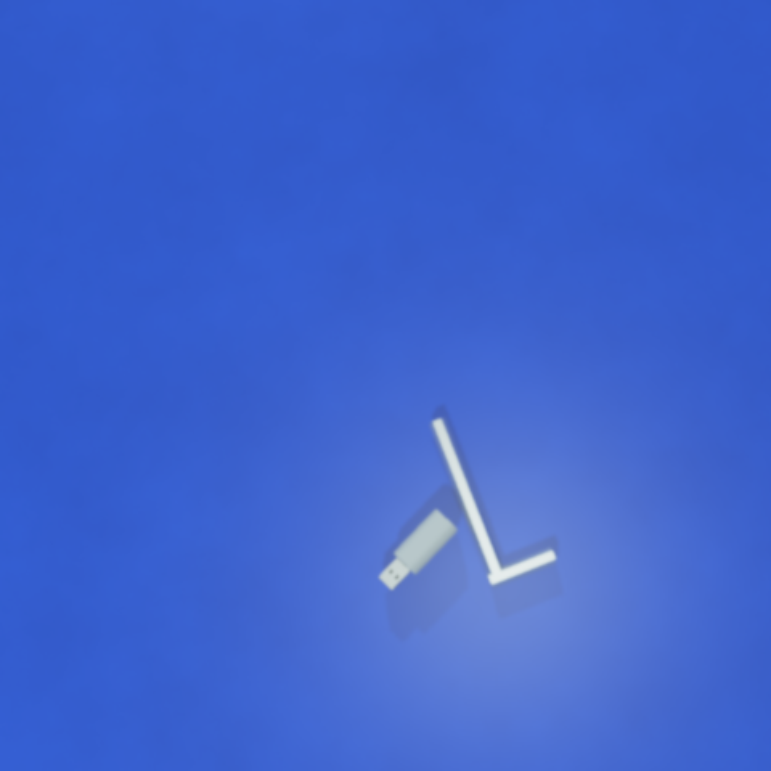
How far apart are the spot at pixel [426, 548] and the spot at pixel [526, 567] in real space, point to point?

4 cm

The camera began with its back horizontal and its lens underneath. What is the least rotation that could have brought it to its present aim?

11°

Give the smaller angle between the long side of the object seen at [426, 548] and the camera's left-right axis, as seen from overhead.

46°

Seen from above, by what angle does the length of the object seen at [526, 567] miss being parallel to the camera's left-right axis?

69°

